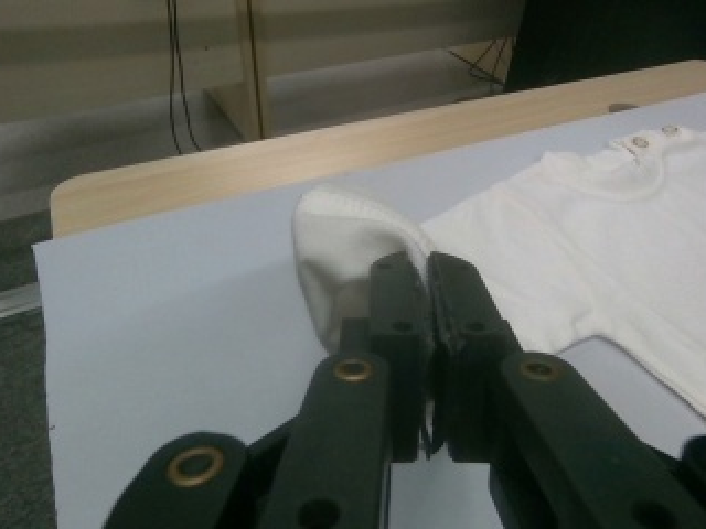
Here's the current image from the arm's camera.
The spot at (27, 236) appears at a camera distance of one hundred twenty-five centimetres.
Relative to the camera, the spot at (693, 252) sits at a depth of thirty centimetres.
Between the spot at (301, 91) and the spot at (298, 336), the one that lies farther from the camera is the spot at (301, 91).
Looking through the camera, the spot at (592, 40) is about one hundred fourteen centimetres away.
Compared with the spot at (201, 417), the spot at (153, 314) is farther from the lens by four centimetres.
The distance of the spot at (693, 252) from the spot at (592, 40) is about one hundred six centimetres.
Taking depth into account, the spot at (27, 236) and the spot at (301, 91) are one hundred seven centimetres apart.
